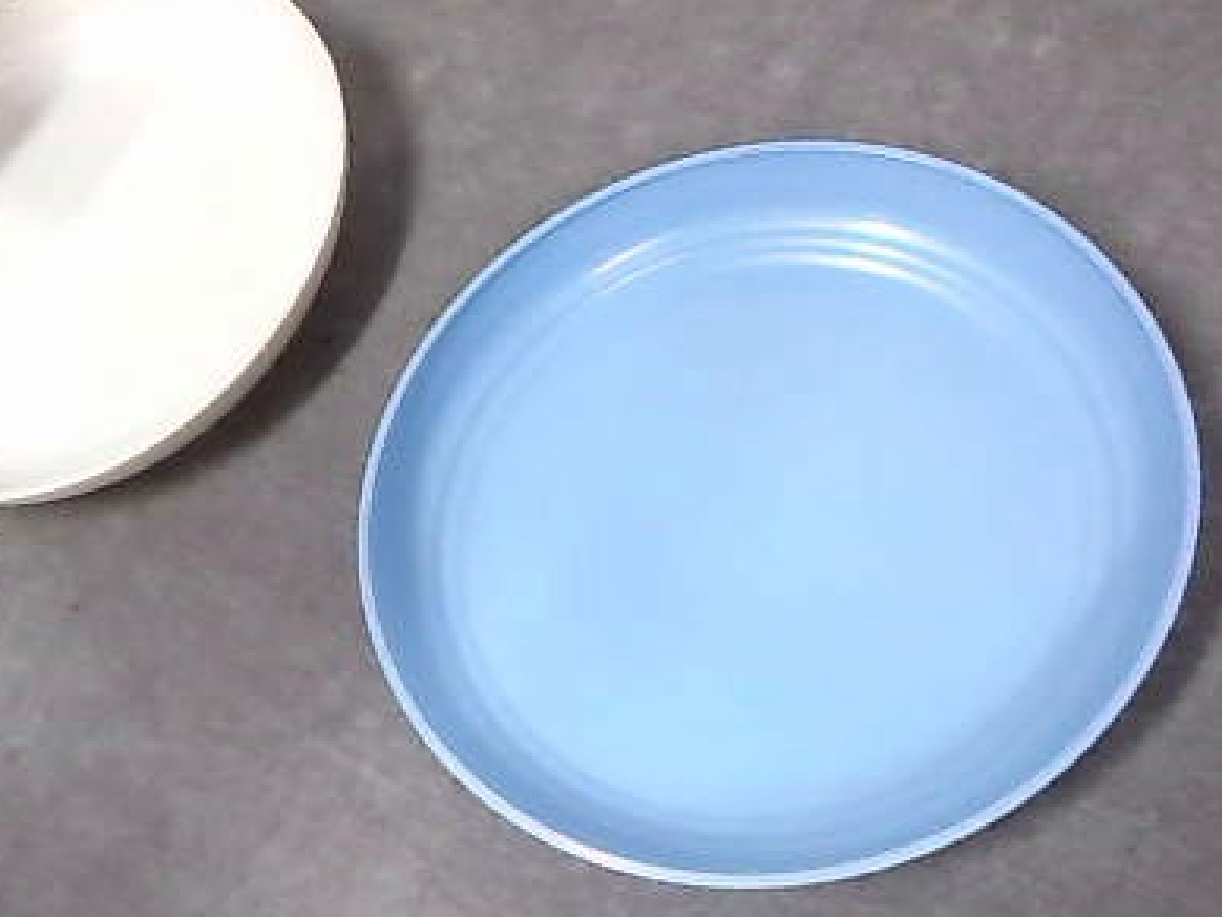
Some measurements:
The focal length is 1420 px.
How far off is the white plate @ (92, 253) from whoever took this picture? Measure in mm. Tell me briefly. -> The depth of the white plate @ (92, 253) is 460 mm.
Test: the blue plate @ (785, 490) width greater than 400 mm? -> Nope
